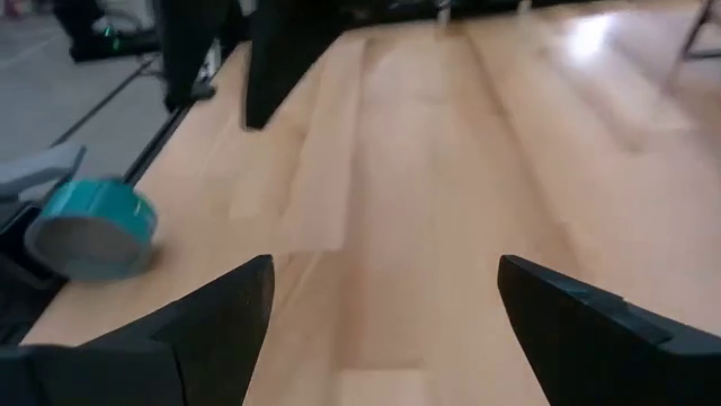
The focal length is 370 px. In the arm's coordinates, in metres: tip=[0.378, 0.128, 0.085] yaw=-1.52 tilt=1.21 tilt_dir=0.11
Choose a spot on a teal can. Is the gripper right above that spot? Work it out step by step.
Teal can: pixel (91, 229)
Where the gripper would land: (407, 394)
Offset right in the image ≈ -0.184 m
Offset up in the image ≈ 0.086 m
Image right, in the arm's axes = (cos(yaw), sin(yaw)) = (cos(-1.52), sin(-1.52)) = (0.051, -0.999)
Image up, in the arm's axes = (-sin(yaw), cos(yaw)) = (0.999, 0.051)
Move = offset right * image right + offset up * image up = -0.184 * (0.051, -0.999) + 0.086 * (0.999, 0.051) = (0.077, 0.188) m
Goal = tip + move = (0.378, 0.128) + (0.077, 0.188) = (0.455, 0.316) m
Length of the move = sqrt(0.077^2 + 0.188^2) = 0.203 m
Lined up (within 0.02 m)? 0.203 >= 0.02, so no
